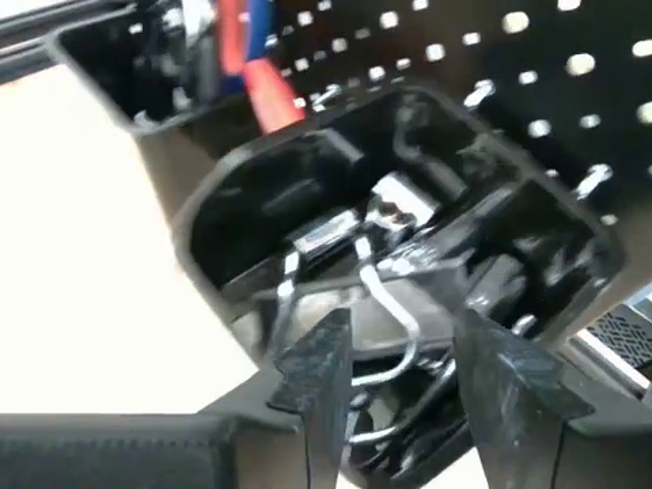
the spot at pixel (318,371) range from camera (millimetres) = 69
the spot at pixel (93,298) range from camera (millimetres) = 352
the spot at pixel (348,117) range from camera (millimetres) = 151
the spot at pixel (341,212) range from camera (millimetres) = 162
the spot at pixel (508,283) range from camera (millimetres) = 150
